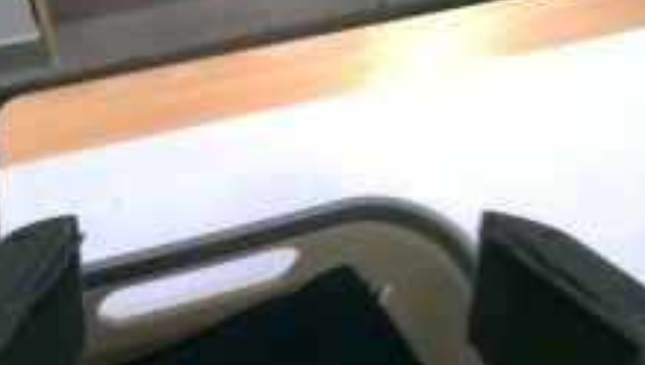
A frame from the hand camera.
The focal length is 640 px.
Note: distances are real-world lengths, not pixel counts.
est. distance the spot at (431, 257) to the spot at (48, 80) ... 130 centimetres.
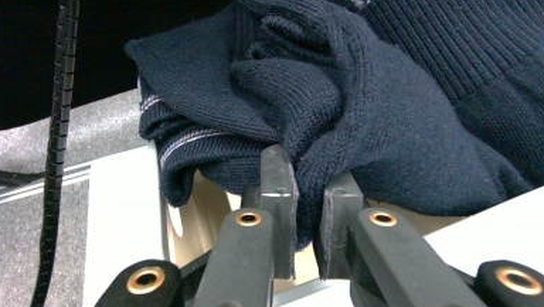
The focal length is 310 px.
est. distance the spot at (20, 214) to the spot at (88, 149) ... 31 centimetres.
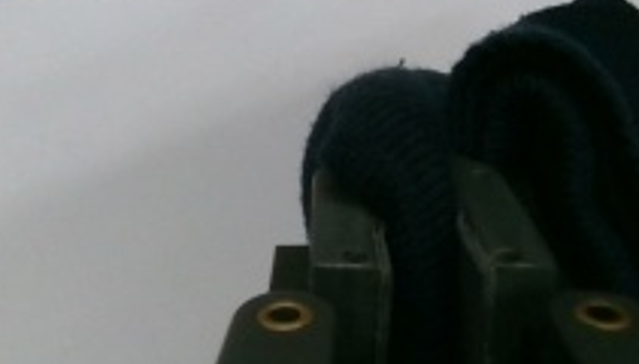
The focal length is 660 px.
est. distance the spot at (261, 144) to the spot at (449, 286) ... 20 centimetres.
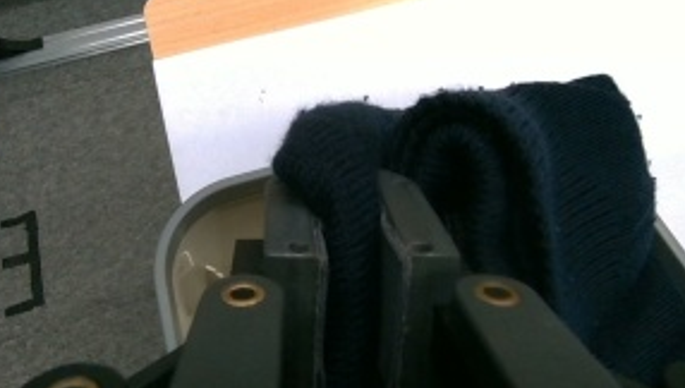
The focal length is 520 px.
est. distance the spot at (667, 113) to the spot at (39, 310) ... 93 centimetres.
